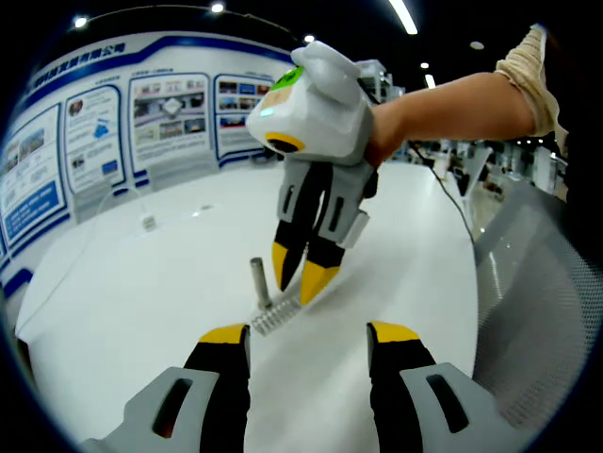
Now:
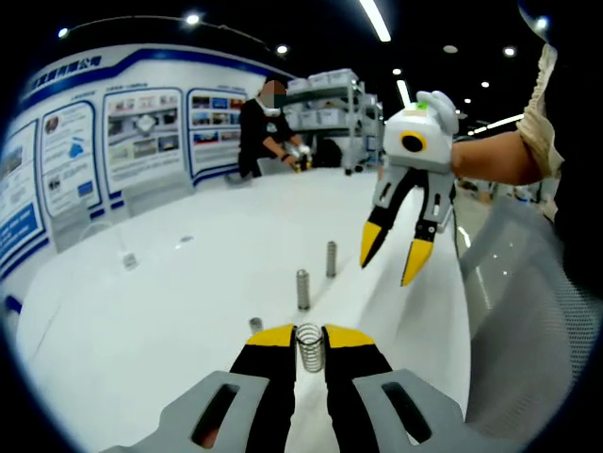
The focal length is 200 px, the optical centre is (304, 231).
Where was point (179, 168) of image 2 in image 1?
[205, 150]
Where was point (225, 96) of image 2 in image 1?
[252, 82]
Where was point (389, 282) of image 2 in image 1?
[399, 253]
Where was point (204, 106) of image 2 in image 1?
[232, 91]
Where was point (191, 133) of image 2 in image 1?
[218, 117]
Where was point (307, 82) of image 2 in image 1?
hidden
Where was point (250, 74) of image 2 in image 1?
[277, 61]
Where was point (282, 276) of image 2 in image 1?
hidden
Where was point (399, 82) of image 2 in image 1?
[427, 76]
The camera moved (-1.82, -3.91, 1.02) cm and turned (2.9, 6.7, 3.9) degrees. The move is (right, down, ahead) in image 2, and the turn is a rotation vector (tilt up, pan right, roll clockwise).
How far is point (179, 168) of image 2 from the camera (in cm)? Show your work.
Match in image 1: (205, 150)
Lens distortion: too large to triangulate
Depth ≈ 180.5 cm
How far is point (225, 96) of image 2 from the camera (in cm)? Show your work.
Match in image 1: (252, 82)
Lens distortion: too large to triangulate
Depth ≈ 200.5 cm
